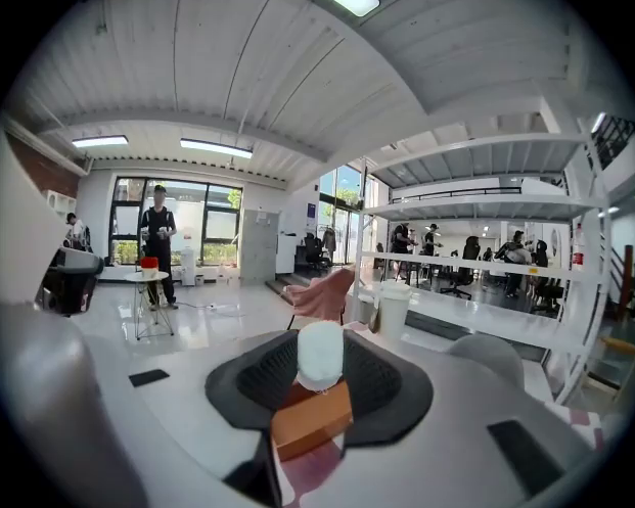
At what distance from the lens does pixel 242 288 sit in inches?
131.76

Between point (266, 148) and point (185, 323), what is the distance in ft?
10.76

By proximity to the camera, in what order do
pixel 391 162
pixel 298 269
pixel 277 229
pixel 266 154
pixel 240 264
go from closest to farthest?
1. pixel 391 162
2. pixel 266 154
3. pixel 240 264
4. pixel 277 229
5. pixel 298 269

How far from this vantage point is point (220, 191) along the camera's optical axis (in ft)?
12.01

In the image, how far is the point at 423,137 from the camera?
5.04m

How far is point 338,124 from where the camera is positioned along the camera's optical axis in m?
1.93

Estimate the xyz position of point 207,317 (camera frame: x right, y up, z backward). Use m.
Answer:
(-1.583, -0.902, -1.849)

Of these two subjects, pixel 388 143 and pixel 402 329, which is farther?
pixel 388 143

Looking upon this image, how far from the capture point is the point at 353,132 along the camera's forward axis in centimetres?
207.9

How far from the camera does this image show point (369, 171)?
1.44 metres

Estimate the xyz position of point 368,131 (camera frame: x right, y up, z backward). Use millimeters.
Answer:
(782, 1909, -1956)

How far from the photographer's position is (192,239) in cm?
311.0

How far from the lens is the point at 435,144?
506.3cm

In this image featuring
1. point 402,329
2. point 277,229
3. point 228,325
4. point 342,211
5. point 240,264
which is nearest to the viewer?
point 402,329

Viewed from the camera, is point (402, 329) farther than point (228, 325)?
No

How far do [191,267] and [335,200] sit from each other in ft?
17.38

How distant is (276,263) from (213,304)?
196.1cm

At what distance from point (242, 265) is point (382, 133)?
385.7 centimetres

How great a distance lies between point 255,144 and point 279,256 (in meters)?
2.67

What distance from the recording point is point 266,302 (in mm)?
2733

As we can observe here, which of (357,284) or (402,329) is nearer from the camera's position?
(402,329)

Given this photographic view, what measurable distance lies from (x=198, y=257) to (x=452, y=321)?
4897mm

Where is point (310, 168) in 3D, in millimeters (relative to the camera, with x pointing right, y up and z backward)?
(-174, 2014, -3343)
